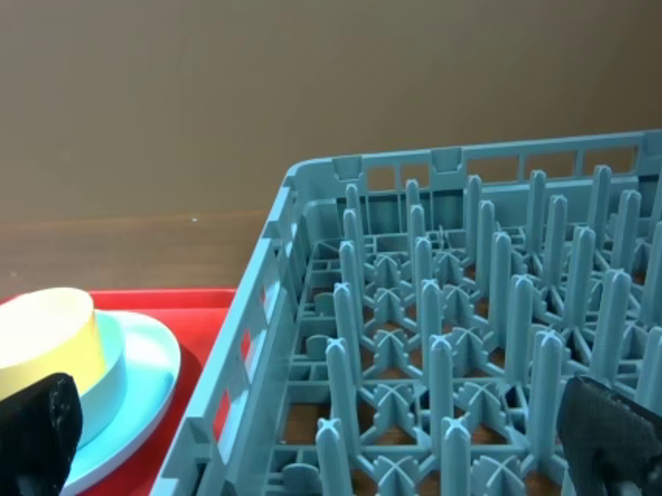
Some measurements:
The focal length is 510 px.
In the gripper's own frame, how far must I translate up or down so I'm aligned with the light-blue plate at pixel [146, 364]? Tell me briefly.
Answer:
Move 7.2 in down.
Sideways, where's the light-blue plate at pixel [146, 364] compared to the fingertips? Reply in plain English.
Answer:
5.1 in to the left to line up with the light-blue plate.
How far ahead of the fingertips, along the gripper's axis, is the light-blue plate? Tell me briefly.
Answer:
Roughly 8.6 in ahead of the tips.
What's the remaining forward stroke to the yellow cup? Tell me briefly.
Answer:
6.1 in.
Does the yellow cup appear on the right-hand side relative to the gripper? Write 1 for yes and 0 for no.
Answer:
0
